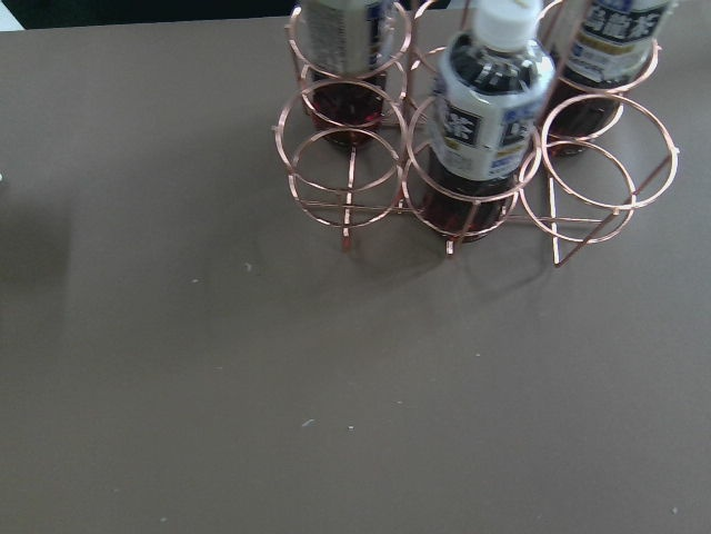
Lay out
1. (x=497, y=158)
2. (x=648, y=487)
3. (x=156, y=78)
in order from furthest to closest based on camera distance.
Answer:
(x=156, y=78), (x=648, y=487), (x=497, y=158)

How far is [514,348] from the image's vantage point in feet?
1.357

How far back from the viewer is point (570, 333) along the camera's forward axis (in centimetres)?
41.7

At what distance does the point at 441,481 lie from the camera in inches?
15.15

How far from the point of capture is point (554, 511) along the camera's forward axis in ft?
1.239

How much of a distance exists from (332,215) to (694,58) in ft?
1.263

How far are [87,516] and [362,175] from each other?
34.6 centimetres

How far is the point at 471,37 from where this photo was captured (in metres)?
0.278

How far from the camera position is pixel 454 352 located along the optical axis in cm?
41.3

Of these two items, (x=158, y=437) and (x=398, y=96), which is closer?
(x=158, y=437)

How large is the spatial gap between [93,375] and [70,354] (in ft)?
0.089

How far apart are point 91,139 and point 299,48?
23.0 centimetres

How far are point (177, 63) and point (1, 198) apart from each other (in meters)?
0.201

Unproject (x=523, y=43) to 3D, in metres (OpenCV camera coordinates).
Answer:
(0.087, -0.117, 0.268)

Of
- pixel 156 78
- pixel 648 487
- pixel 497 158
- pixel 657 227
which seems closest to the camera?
pixel 497 158

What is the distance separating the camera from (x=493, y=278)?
1.416 feet

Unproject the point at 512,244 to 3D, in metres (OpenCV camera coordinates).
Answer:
(0.133, -0.022, 0.440)

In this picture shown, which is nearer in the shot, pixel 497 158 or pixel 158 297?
pixel 497 158

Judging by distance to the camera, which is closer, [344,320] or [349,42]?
[349,42]

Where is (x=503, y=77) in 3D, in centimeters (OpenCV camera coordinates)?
(7.8, -10.2, 27.3)

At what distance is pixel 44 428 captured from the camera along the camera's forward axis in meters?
0.399

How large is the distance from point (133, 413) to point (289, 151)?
0.255 metres

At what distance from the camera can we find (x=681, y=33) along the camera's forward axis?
50.6cm
